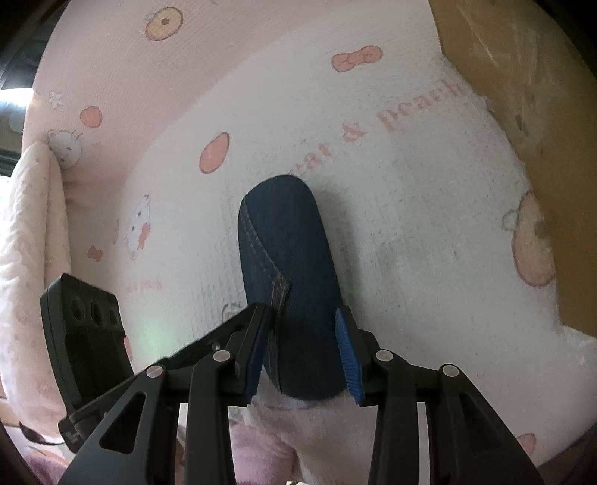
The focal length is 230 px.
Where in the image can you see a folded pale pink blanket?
[34,243]

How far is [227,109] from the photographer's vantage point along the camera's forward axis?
251 millimetres

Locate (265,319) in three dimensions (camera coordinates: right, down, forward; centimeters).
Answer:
(-1.7, 3.5, 11.0)

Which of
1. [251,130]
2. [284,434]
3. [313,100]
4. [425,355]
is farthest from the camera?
[251,130]

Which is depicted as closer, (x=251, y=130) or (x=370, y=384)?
(x=370, y=384)

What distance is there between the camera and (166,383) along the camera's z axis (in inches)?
2.38

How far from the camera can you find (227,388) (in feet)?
0.209

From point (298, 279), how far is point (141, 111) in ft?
1.452

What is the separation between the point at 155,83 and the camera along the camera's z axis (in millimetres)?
251

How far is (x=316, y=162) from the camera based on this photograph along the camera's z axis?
0.177m

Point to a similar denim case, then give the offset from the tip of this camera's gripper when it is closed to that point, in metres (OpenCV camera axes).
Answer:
(284, 231), offset (-0.011, -0.048, 0.012)

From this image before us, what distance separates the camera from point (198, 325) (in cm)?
22.3

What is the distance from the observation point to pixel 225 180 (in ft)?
0.749

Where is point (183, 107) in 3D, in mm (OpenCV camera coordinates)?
(-209, -255, 312)

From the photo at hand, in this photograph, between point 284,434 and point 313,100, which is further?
point 313,100

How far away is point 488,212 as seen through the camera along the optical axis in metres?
0.108

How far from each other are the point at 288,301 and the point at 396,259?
2.87 inches

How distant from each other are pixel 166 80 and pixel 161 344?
421mm

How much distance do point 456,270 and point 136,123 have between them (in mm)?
538
